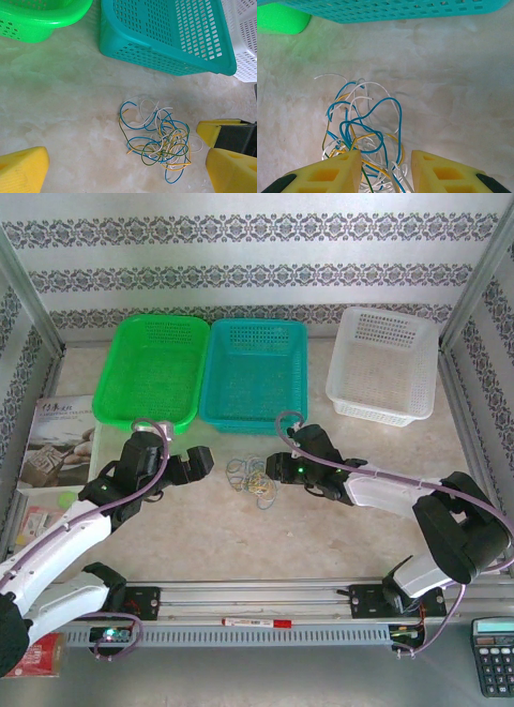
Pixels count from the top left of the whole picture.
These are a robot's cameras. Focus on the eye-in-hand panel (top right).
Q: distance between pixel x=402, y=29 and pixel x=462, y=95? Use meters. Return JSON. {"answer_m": 0.094}
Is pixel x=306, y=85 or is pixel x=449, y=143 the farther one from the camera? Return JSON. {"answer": "pixel x=306, y=85"}
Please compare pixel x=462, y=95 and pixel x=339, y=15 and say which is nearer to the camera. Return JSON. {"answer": "pixel x=462, y=95"}
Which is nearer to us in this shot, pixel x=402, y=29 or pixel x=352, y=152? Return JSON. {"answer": "pixel x=352, y=152"}
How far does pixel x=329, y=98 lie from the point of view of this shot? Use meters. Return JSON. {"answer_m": 0.214}
